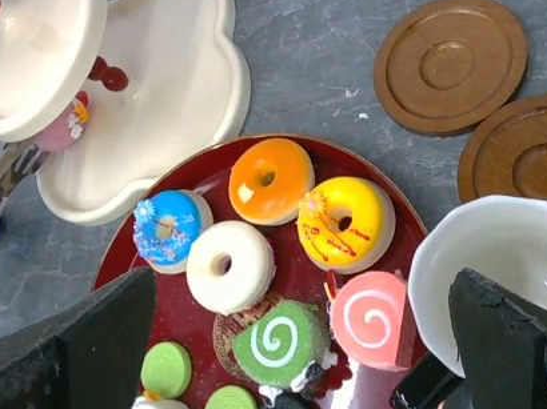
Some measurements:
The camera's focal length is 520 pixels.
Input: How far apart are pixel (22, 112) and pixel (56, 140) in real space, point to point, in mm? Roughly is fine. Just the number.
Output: 167
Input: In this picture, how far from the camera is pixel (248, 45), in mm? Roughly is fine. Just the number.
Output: 484
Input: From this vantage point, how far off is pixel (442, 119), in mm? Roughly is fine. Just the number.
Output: 363
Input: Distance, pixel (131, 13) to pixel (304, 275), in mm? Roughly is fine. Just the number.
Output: 355
